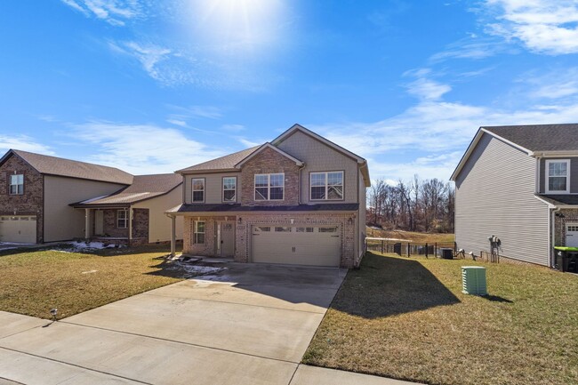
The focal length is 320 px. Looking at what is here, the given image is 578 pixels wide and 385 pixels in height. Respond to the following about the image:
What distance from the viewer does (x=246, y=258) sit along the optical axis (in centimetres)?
1692

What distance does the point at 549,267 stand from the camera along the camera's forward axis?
15.1 m

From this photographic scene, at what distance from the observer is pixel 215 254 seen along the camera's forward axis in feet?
62.8

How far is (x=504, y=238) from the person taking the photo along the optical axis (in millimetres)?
18734

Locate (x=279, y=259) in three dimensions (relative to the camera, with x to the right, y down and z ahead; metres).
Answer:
(-0.48, 3.41, 16.47)

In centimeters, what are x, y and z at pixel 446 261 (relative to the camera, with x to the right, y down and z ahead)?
(933, 410, 1903)

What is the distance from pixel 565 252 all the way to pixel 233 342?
15.2 meters

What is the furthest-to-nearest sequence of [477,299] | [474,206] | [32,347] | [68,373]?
1. [474,206]
2. [477,299]
3. [32,347]
4. [68,373]

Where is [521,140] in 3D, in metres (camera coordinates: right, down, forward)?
(12.91, -2.86, 17.88)

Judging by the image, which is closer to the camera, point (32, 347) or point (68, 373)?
point (68, 373)

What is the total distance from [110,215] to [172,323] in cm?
2287

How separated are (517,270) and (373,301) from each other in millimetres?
9363

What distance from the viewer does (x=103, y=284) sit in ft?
38.2

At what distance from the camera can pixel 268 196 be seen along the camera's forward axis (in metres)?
17.4

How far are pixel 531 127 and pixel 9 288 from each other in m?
26.9

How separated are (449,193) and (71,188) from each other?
6611 cm

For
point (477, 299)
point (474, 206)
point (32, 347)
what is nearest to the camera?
point (32, 347)

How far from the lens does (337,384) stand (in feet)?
15.8

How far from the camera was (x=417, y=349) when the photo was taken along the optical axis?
588 cm

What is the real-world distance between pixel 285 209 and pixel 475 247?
48.1 feet

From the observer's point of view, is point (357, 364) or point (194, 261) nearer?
point (357, 364)

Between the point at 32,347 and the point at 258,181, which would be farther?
the point at 258,181

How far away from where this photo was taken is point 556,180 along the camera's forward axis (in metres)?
16.3
